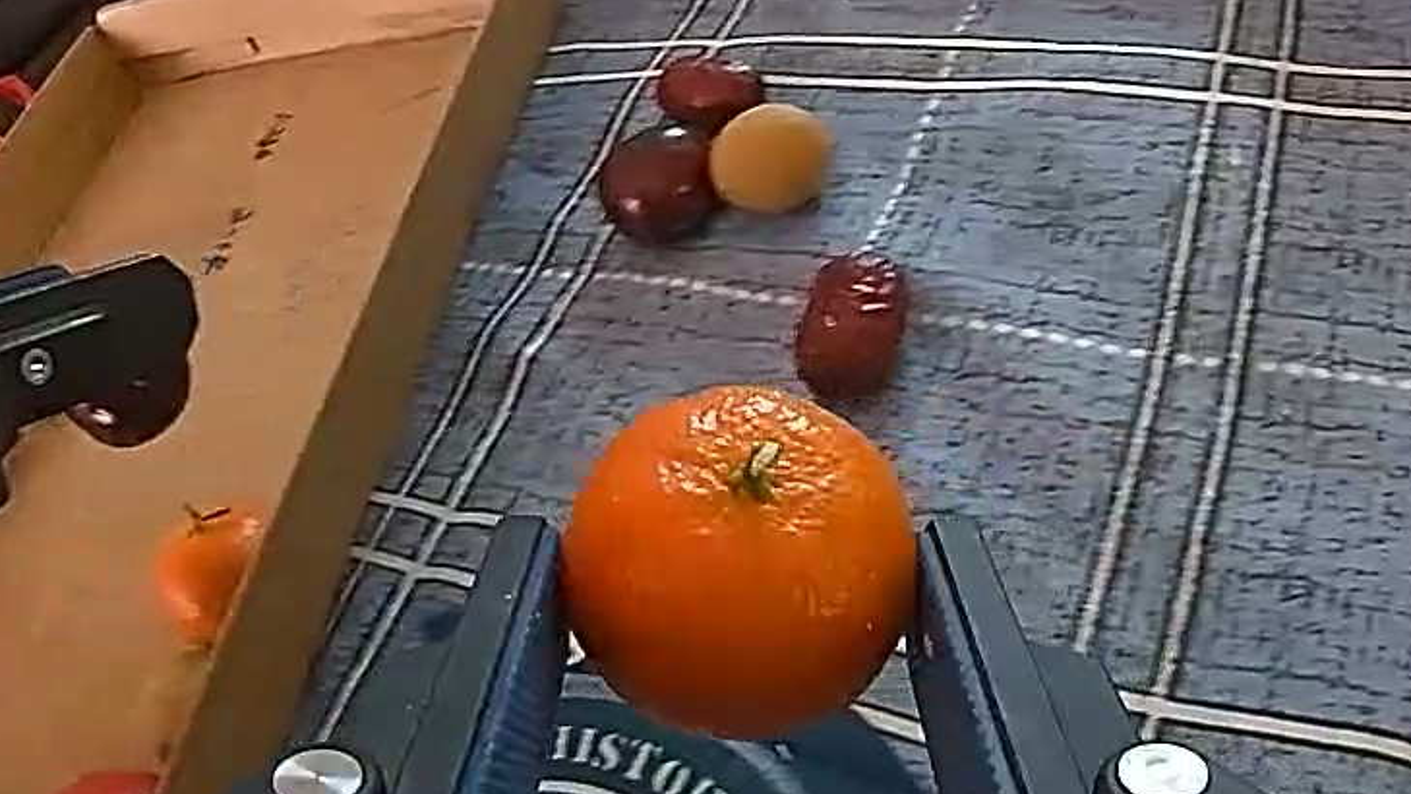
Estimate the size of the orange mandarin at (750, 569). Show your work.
Actual size ≈ 3.4 cm
Edges: (592, 467), (890, 659)
Size in pixels = sqrt((890 - 592)^2 + (659 - 467)^2) = 354 px
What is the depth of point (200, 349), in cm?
31.3
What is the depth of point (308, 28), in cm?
39.8
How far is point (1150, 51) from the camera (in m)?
0.273
